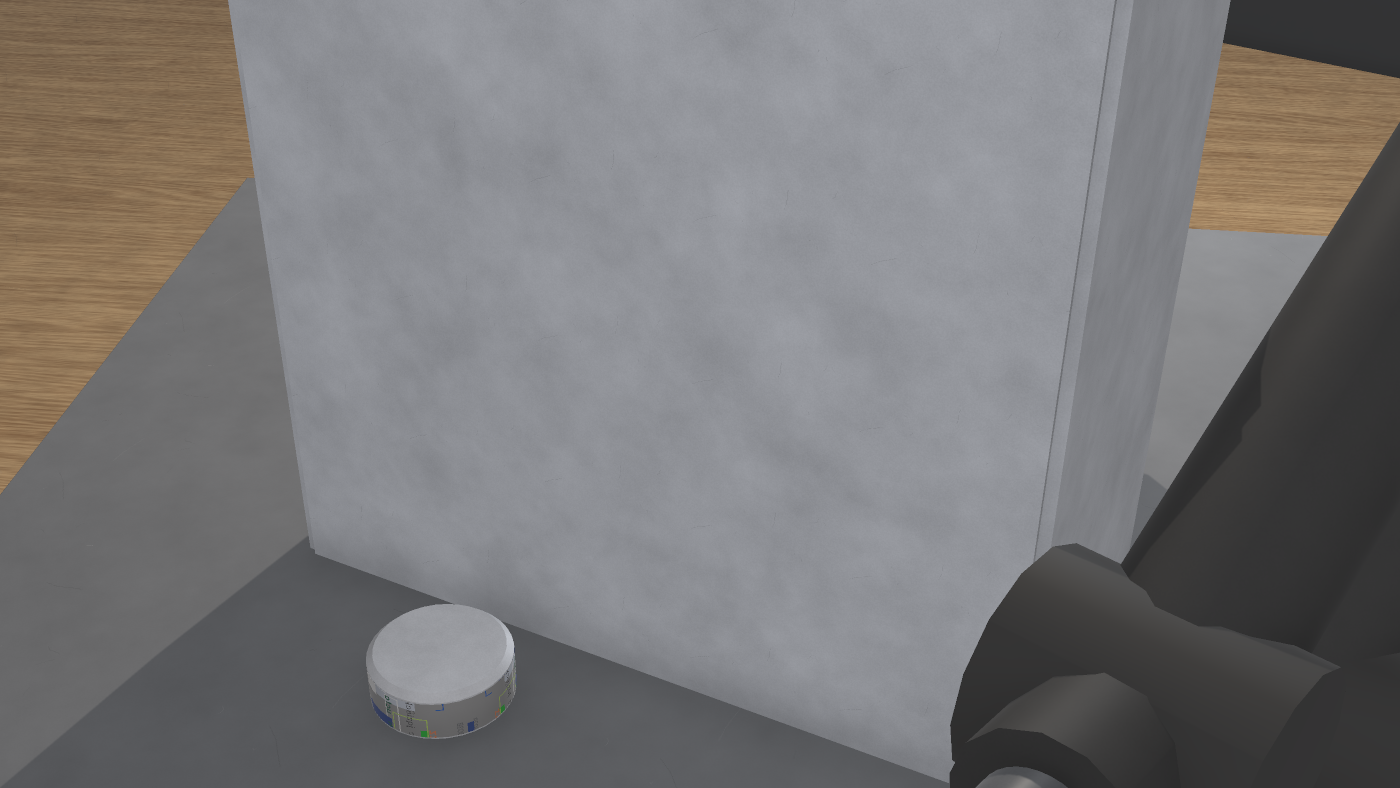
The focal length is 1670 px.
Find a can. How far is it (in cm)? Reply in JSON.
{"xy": [441, 671], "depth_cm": 94.7}
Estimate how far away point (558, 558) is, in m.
0.98
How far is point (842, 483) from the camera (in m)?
0.86
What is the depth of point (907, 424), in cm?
82.0
